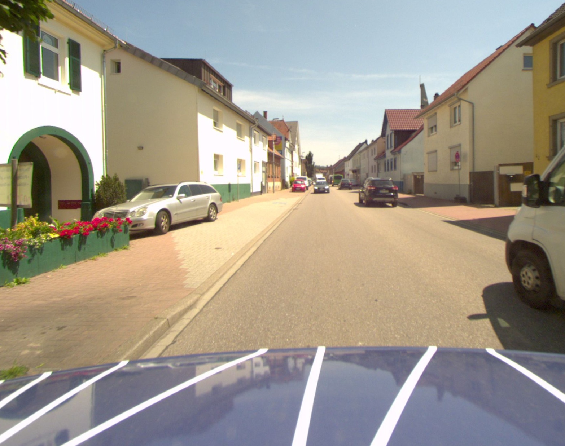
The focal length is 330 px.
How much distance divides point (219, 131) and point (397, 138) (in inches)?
895

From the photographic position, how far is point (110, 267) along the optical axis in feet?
21.9

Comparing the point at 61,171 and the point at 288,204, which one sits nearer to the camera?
the point at 61,171

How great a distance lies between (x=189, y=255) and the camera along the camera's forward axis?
763cm

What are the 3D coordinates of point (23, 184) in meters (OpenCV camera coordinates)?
(-4.34, -0.71, 6.16)

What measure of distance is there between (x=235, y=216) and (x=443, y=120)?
15.7 meters

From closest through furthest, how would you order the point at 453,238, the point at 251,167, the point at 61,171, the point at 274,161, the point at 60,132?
the point at 453,238 < the point at 60,132 < the point at 61,171 < the point at 251,167 < the point at 274,161

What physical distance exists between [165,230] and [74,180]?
22.4 feet

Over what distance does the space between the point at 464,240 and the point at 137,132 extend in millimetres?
17617

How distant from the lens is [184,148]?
1765 centimetres

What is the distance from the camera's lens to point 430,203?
1933 centimetres

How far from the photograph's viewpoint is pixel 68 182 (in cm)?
1401

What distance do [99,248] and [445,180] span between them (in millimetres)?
20532

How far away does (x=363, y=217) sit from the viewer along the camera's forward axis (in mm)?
13418

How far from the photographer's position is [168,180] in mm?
18103

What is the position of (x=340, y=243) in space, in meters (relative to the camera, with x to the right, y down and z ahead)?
(1.54, 0.51, 8.45)

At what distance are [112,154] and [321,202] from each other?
1298 cm

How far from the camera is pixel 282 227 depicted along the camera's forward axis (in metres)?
11.9

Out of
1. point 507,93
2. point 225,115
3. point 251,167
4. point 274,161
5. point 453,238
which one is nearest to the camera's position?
point 453,238

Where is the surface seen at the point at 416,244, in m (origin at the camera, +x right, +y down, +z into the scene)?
(3.40, 0.53, 8.01)

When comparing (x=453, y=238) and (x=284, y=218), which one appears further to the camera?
(x=284, y=218)

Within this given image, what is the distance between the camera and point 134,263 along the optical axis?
22.9 feet
